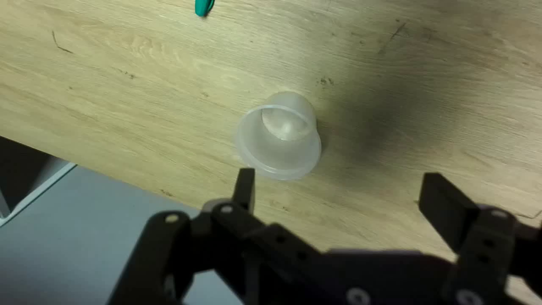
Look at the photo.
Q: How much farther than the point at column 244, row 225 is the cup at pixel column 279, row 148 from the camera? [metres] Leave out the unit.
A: 0.359
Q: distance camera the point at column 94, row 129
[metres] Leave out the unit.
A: 0.558
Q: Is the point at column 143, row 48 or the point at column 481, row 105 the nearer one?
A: point at column 481, row 105
